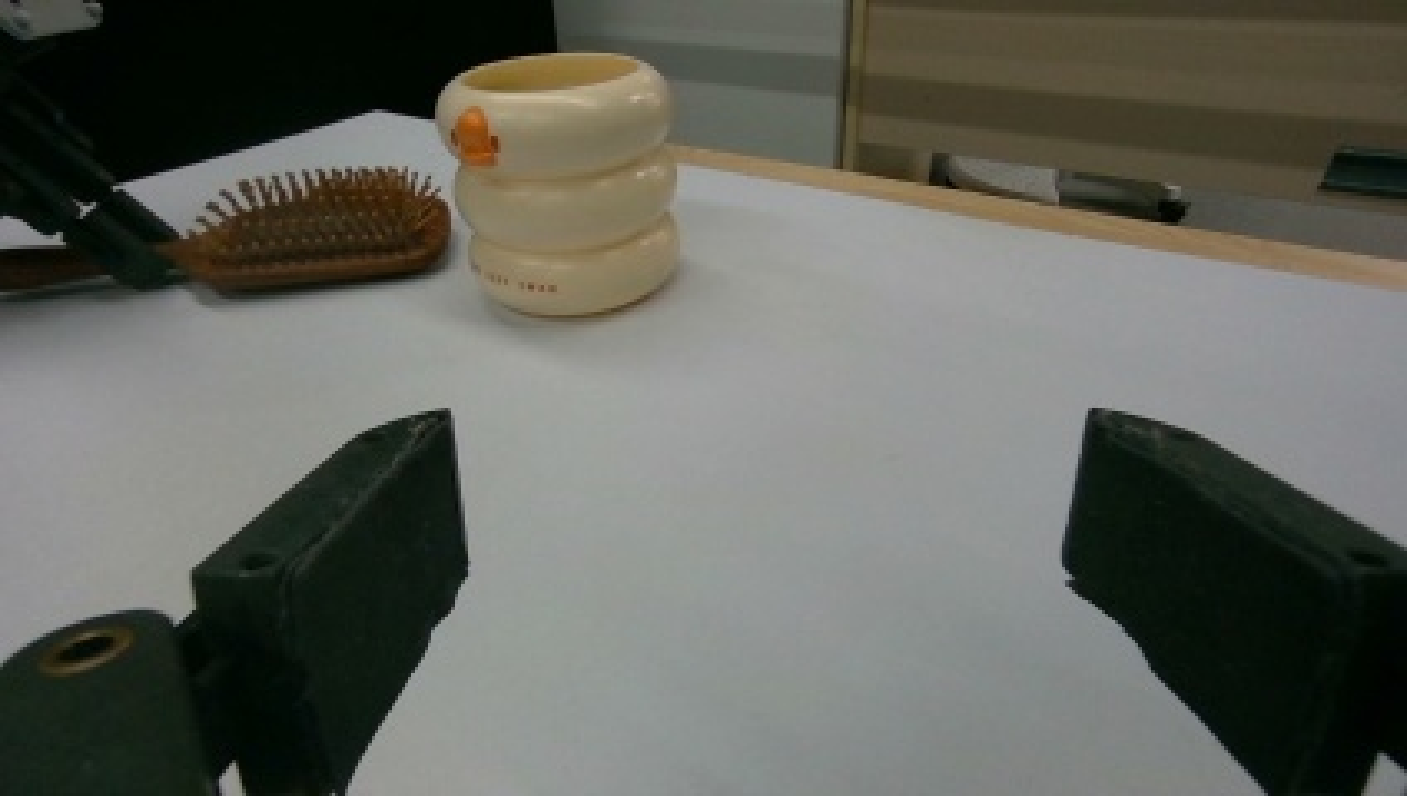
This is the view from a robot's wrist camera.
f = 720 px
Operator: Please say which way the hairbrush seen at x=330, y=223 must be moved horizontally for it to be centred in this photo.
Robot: Right.
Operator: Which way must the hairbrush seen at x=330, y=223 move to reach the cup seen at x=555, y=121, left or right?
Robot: Right.
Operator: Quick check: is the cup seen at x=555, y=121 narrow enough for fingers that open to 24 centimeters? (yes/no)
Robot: Yes.
